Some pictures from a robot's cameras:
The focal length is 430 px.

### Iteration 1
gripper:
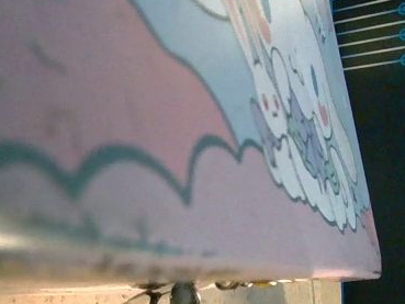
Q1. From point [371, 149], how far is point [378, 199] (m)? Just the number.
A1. 0.073


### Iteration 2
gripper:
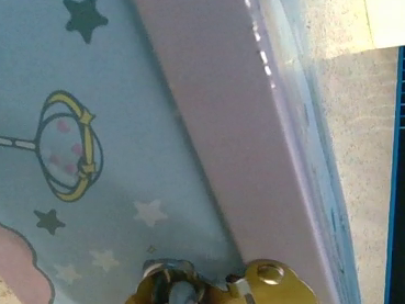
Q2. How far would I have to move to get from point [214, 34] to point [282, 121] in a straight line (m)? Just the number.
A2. 0.015

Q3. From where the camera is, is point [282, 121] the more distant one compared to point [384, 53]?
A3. no


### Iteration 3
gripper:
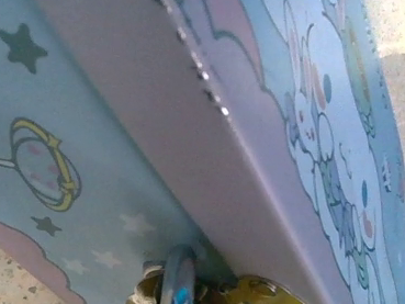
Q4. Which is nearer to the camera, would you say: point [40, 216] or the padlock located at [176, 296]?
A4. padlock located at [176, 296]

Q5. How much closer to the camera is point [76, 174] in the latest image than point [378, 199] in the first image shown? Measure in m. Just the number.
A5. 0.559

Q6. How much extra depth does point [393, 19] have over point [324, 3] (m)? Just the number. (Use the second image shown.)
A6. 0.100

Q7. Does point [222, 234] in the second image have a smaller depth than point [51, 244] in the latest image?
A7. yes

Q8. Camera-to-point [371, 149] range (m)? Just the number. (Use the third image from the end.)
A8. 0.647

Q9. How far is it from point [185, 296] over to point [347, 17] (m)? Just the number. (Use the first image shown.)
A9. 0.682

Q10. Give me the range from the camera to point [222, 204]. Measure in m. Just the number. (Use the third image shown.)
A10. 0.066

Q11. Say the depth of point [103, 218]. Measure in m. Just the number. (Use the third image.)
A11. 0.084

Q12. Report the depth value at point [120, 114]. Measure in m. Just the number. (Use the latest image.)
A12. 0.062

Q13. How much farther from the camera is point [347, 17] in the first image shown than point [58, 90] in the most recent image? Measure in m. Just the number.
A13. 0.612

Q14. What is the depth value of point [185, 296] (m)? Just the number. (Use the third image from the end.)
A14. 0.073

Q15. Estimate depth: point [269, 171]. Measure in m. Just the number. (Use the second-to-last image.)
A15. 0.064

